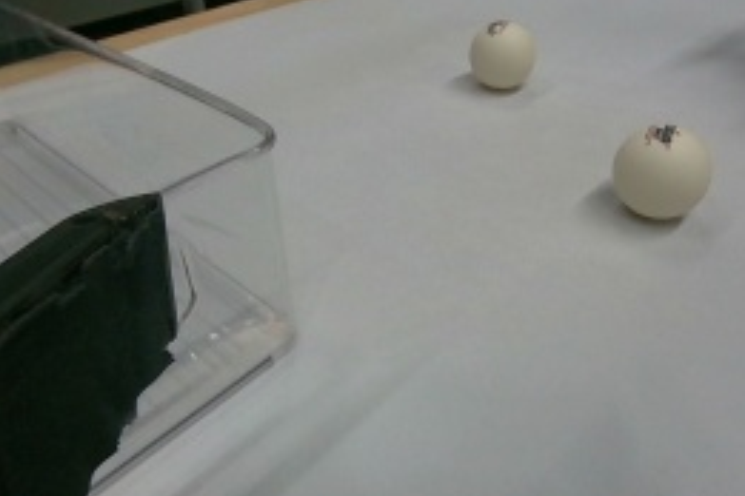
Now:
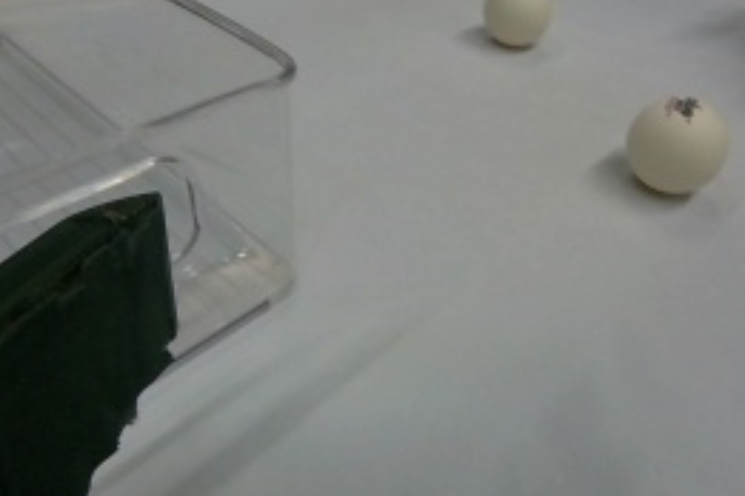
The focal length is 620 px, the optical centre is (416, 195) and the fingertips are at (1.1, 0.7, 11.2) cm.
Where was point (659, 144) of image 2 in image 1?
[643, 172]
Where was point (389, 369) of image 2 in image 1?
[391, 413]
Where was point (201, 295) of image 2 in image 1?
[207, 355]
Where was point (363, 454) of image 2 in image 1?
out of view
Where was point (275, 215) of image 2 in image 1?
[272, 273]
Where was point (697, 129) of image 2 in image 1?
[678, 155]
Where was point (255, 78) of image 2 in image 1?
[240, 147]
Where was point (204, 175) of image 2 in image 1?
[203, 241]
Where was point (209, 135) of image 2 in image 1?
[206, 202]
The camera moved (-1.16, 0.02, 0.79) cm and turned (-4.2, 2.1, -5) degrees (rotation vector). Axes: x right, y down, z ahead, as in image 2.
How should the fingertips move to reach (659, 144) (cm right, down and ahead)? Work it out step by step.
In image 1: (643, 172)
Lens distortion: small
Corrected for the turn = (643, 172) rotated by (4.2, -2.1, 5) degrees = (622, 146)
Parallax in x = 622 - 659 = -37 px
Pixels from centre = 622 - 416 = 206 px
Depth = (focal length * move right - pixels from centre * move ahead) / parallax = (620 * (-1.16) - 206 * 0.79) / (-37) = (-719.2 - 162.74) / (-37) = -881.94 / (-37) = 23.8 cm
Right of the camera = (x - centre x) * depth / focal length = (659 - 416) * 23.8 / 620 = 9.3 cm
Down from the camera = (y - centre y) * depth / focal length = (144 - 195) * 23.8 / 620 = -2.0 cm
From the fingertips = (right, down, depth) - fingertips = (9.3, -2.0, 23.8) - (1.1, 0.7, 11.2) = (8.2, -2.7, 12.6) cm
Would the fingertips close on that exact spot? no
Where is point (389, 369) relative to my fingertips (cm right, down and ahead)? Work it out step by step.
In image 1: (391, 413)
Lens distortion: small
Corrected for the turn = (391, 413) rotated by (4.2, -2.1, 5) degrees = (352, 360)
Parallax in x = 352 - 389 = -37 px
Pixels from centre = 352 - 416 = -64 px
Depth = (focal length * move right - pixels from centre * move ahead) / parallax = (620 * (-1.16) - (-64) * 0.79) / (-37) = (-719.2 - (-50.56)) / (-37) = -668.64 / (-37) = 18.1 cm
Right of the camera = (x - centre x) * depth / focal length = (389 - 416) * 18.1 / 620 = -0.8 cm
Down from the camera = (y - centre y) * depth / focal length = (369 - 195) * 18.1 / 620 = 5.1 cm
From the fingertips = (right, down, depth) - fingertips = (-0.8, 5.1, 18.1) - (1.1, 0.7, 11.2) = (-1.9, 4.4, 6.9) cm
Would the fingertips close on that exact spot? no
